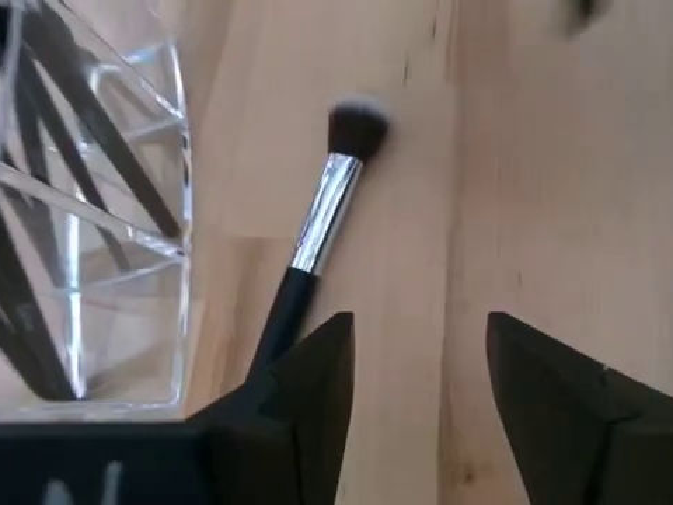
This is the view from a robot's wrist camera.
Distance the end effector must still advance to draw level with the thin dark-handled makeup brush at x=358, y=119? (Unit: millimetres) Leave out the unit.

83

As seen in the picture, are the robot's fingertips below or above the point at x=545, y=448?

above

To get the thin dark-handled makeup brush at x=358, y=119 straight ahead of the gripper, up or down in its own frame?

up

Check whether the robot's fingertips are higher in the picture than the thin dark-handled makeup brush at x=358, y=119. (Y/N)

N

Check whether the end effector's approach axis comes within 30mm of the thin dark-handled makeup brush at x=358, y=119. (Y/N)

N

